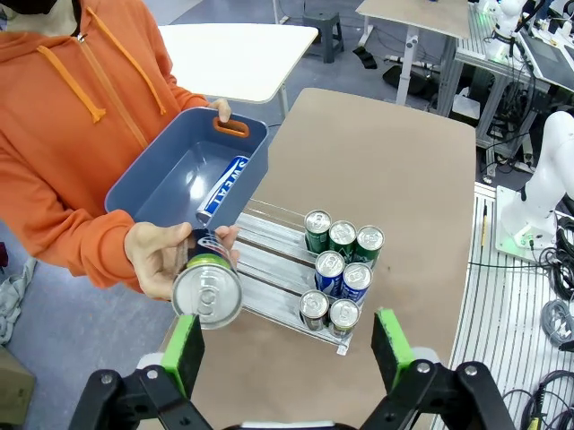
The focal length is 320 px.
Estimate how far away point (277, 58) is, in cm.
118.9
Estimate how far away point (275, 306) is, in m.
0.667
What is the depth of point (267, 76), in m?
1.124
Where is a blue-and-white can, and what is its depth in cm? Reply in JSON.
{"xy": [357, 275], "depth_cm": 54.8}
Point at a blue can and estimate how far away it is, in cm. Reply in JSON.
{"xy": [329, 264], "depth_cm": 56.3}
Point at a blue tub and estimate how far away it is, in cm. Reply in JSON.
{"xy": [162, 190], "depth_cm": 58.6}
